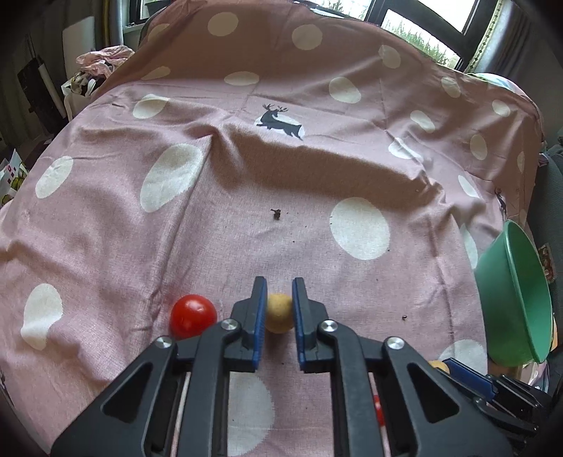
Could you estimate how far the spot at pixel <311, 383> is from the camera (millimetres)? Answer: 118
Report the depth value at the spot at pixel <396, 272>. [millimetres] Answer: 178
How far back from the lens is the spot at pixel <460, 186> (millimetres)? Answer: 303
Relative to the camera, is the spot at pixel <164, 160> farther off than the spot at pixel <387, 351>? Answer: yep
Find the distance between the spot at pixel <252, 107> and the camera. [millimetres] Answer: 279
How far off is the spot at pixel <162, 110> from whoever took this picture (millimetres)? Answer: 230
